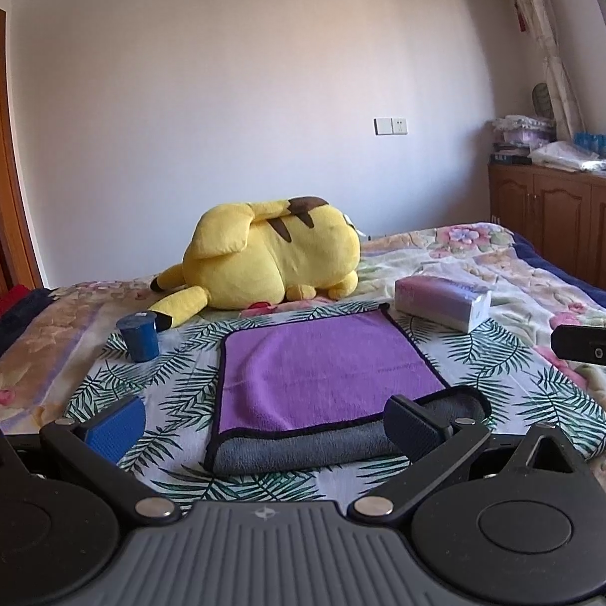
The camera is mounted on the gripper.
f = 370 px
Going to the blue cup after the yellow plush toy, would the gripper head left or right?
left

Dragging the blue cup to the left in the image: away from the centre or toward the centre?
away from the centre

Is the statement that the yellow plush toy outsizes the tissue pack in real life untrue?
no

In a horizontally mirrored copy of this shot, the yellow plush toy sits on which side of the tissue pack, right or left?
right

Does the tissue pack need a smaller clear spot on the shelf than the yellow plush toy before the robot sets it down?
yes

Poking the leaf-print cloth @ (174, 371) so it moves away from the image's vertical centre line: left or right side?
right

